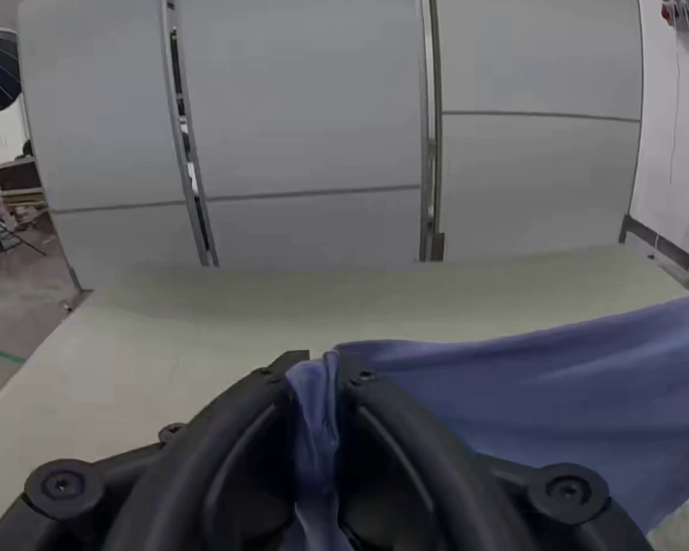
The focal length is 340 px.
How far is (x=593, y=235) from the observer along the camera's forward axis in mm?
1482

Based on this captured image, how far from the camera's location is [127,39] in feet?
3.140

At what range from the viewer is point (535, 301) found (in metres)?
0.850

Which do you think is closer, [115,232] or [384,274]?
[384,274]

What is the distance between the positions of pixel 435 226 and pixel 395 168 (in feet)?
1.028

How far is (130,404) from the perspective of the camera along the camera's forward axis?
0.613 meters

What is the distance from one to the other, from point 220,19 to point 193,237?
0.961 m

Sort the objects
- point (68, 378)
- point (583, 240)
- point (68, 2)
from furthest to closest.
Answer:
point (583, 240)
point (68, 2)
point (68, 378)

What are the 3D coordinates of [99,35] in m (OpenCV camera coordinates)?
(-1.062, -0.981, 0.929)

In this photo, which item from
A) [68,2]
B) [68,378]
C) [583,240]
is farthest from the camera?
[583,240]

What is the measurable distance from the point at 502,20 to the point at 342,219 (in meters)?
1.076

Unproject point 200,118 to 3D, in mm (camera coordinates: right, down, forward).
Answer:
(-585, -619, 1175)

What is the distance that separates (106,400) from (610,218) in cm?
218.4

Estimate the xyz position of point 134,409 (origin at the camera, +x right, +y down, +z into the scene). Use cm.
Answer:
(-43.4, 30.9, 60.4)

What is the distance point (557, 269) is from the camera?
96.8cm

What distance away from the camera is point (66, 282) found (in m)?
1.837

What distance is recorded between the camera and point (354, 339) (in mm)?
804

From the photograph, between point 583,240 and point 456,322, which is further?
point 583,240

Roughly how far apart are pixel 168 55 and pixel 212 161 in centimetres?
49.4

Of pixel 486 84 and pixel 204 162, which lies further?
pixel 204 162

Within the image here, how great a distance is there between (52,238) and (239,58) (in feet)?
9.916

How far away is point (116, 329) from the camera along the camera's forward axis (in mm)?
814

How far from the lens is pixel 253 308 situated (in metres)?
0.916
